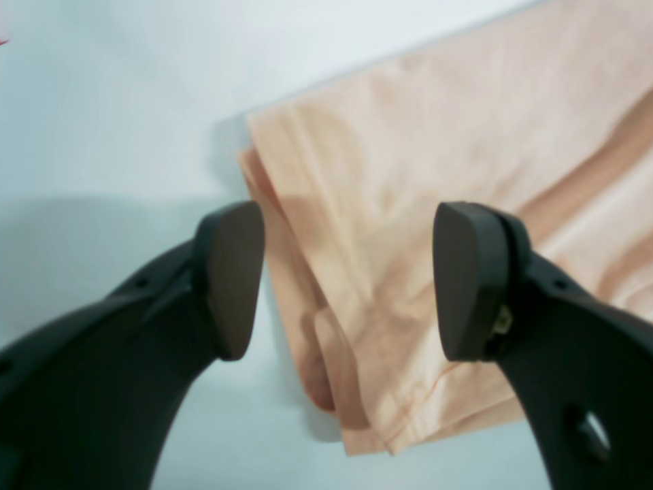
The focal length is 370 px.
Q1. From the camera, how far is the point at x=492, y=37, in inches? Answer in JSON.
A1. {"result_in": 5.8}

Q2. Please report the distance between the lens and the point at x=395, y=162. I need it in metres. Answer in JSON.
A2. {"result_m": 0.167}

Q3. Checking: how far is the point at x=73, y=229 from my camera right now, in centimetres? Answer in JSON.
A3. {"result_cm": 20.2}

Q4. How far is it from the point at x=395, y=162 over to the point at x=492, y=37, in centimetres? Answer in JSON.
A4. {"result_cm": 6.4}

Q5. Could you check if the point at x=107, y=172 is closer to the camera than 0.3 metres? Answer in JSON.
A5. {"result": true}

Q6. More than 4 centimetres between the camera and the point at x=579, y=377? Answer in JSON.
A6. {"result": true}

